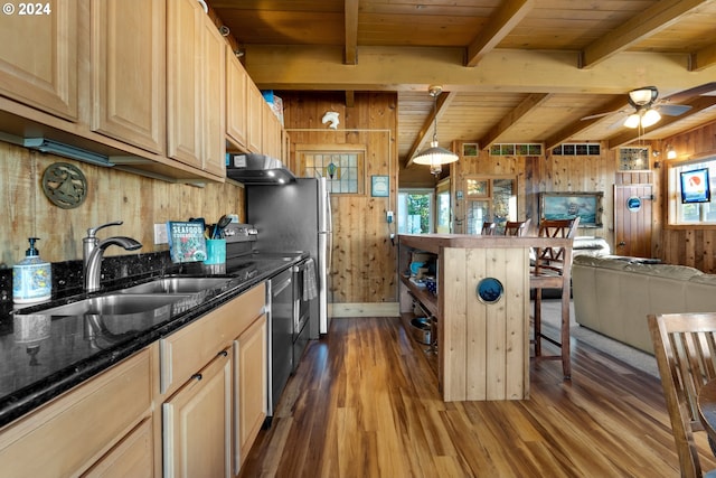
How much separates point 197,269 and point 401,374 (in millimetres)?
1639

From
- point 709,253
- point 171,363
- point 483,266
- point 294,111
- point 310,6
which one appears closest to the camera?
point 171,363

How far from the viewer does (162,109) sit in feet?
4.43

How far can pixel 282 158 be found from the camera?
140 inches

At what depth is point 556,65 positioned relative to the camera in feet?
10.8

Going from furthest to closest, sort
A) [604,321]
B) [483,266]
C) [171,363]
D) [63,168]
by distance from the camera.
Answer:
[604,321] → [483,266] → [63,168] → [171,363]

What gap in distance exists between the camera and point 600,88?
3.36m

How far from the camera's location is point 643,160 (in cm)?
703

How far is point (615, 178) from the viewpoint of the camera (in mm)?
7027

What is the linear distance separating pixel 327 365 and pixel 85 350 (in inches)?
85.3

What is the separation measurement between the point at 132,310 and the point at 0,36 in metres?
0.92

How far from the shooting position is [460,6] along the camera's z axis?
2592 mm

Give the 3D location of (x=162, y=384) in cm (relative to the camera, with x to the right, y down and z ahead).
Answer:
(-51, 38, 83)

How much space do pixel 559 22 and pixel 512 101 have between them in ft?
7.17

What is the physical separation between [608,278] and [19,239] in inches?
162

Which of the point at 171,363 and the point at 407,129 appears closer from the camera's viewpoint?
the point at 171,363

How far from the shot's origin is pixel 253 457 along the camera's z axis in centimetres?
157

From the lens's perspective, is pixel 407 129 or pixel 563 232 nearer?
pixel 563 232

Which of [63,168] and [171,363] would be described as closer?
[171,363]

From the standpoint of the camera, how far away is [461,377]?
2.10 m

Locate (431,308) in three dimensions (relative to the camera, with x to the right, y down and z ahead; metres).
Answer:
(0.55, 0.52, 2.40)

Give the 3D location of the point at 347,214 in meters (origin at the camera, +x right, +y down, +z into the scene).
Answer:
(-0.14, -0.32, 4.13)

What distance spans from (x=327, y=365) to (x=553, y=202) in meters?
6.52
